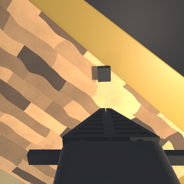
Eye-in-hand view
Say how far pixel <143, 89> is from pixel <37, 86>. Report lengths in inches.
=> About 8.8in apart.
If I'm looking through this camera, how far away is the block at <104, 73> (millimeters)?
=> Estimated at 344mm.
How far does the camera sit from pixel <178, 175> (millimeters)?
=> Roughly 458mm from the viewpoint.
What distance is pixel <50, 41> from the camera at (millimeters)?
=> 336mm.
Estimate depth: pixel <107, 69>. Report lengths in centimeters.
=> Around 34.1cm.
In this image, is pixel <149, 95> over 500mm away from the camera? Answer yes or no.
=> No
